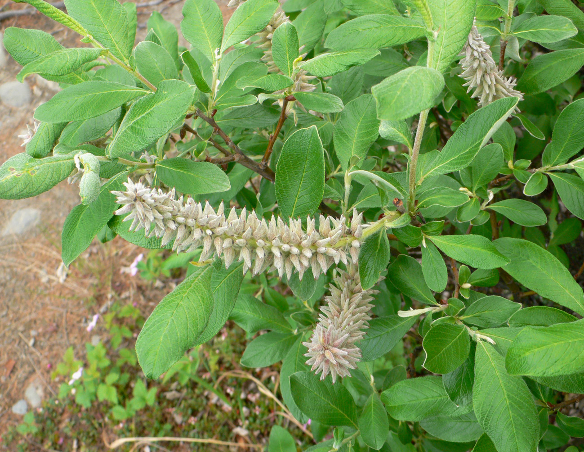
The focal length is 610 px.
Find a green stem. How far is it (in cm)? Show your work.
Position in the image: (414, 159)
Endpoints: (410, 214), (429, 54)
Span in pixels = sqrt((429 - 410)**2 + (214 - 54)**2) = 161 px
Real span ~ 5.1 cm
Distance from the camera = focal length * real span / span in pixels = 610 * 5.1 / 161 = 19.3 cm
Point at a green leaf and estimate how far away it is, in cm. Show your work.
Position in the image: (86, 101)
Endpoints: (34, 113), (146, 91)
Span in pixels = sqrt((146 - 34)**2 + (113 - 91)**2) = 114 px
Real span ~ 3.8 cm
Distance from the camera = focal length * real span / span in pixels = 610 * 3.8 / 114 = 20.3 cm
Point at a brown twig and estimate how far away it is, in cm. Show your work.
Position in the image: (236, 150)
Endpoints: (197, 112), (273, 181)
Span in pixels = sqrt((273 - 197)**2 + (181 - 112)**2) = 103 px
Real span ~ 4.1 cm
Distance from the camera = focal length * real span / span in pixels = 610 * 4.1 / 103 = 24.3 cm
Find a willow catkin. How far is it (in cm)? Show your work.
Position in the image: (340, 327)
Endpoints: (323, 378), (356, 267)
Span in pixels = sqrt((356 - 323)**2 + (378 - 267)**2) = 116 px
Real span ~ 4.0 cm
Distance from the camera = focal length * real span / span in pixels = 610 * 4.0 / 116 = 21.0 cm
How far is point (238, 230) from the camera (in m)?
0.184
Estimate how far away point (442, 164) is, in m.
0.204
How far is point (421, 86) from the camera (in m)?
0.154
